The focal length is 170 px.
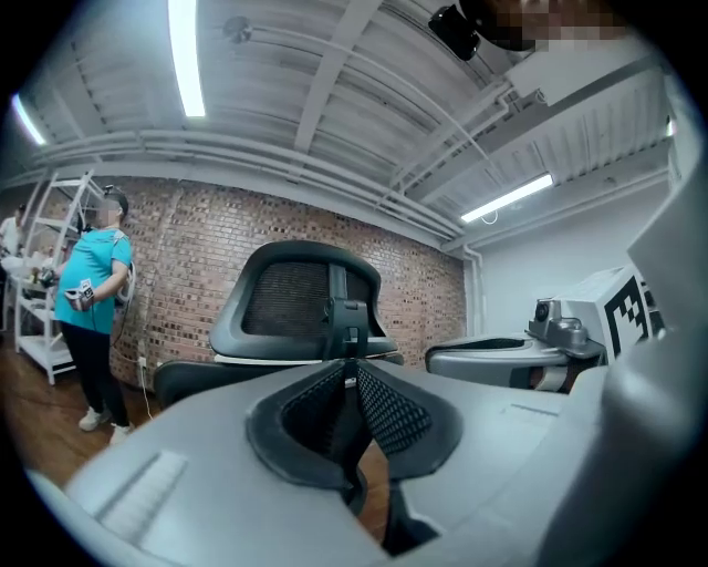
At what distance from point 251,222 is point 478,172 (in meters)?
2.919

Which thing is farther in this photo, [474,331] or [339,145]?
[474,331]

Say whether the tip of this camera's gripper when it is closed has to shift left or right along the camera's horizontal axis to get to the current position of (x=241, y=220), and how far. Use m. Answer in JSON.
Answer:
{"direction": "left", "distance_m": 1.225}

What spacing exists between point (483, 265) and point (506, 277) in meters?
0.486

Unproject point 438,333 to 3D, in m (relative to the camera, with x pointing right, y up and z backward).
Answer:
(1.395, -0.897, -2.522)

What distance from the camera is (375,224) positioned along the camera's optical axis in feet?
7.616

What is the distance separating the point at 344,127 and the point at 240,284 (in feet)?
6.680

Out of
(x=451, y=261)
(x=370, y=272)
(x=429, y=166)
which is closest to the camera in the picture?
(x=370, y=272)

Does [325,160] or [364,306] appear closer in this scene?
[364,306]

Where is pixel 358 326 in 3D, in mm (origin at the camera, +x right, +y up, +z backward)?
(7, -67, -235)

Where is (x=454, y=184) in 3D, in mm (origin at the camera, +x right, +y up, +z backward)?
(1292, 1240, -1800)

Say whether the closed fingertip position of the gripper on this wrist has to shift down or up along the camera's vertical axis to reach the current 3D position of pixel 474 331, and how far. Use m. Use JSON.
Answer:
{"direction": "down", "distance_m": 0.895}

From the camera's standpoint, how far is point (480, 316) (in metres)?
2.530

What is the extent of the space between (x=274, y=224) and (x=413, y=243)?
81.51 inches

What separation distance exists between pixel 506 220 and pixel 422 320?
2114 mm

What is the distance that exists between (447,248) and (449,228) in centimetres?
43.3

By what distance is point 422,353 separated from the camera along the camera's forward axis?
7.530 ft

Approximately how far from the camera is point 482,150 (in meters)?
1.244

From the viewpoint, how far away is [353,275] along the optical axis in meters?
0.327

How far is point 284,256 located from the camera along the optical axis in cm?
25.7

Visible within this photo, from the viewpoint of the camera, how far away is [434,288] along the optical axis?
2661 mm

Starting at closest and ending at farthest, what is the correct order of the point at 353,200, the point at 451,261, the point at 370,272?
the point at 370,272, the point at 353,200, the point at 451,261

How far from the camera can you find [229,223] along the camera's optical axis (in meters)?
1.484

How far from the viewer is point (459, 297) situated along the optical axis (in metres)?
2.981

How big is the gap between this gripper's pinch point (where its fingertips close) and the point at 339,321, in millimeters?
114

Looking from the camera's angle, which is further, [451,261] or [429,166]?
[451,261]

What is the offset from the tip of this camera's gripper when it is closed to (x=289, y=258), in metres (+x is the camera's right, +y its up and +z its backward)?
(-0.114, 0.088, -0.151)
